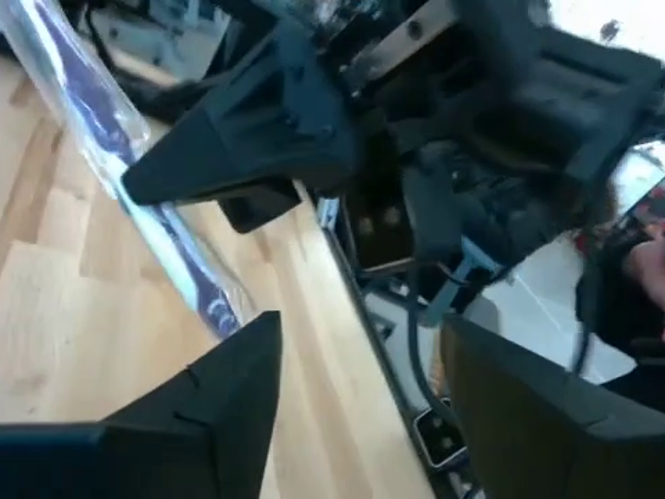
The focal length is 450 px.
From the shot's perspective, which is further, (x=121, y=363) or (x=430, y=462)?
(x=430, y=462)

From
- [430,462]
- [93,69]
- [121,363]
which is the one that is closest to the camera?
[93,69]

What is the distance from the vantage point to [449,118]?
163mm

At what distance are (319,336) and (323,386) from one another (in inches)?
2.26

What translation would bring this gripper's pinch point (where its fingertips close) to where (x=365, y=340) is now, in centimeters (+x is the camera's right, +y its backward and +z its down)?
(2.6, -35.1, 7.3)

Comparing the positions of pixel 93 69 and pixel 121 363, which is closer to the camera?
pixel 93 69

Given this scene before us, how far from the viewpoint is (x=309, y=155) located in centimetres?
16.1

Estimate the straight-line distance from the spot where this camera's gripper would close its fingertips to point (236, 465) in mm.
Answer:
48

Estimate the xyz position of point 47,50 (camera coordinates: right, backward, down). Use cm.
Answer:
(-8.6, -13.3, -6.0)

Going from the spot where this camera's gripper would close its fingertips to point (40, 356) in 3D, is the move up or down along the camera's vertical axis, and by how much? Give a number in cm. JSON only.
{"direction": "down", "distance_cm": 4.2}

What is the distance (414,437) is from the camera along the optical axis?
0.38 m

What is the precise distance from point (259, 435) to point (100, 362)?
232 mm

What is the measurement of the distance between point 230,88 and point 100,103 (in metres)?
0.04

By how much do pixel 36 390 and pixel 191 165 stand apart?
0.18 m

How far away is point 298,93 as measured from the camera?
159mm

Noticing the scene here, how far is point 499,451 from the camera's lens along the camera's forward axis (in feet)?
0.26

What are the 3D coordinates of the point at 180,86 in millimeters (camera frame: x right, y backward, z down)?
(-190, -558, -204)

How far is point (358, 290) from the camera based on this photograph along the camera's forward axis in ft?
1.72

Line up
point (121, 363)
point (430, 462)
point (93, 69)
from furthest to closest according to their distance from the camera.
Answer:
point (430, 462) > point (121, 363) > point (93, 69)

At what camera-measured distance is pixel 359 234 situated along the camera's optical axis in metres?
0.21

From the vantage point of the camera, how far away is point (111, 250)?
34.8 centimetres

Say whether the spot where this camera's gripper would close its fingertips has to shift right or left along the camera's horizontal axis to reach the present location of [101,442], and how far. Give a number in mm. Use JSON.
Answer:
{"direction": "left", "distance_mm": 26}

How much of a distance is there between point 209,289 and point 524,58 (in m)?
0.12

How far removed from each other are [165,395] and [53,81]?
118mm

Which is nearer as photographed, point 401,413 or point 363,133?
point 363,133

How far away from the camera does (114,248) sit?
35.1 cm

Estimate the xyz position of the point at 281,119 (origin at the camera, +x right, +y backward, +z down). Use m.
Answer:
(-0.018, -0.161, -0.046)
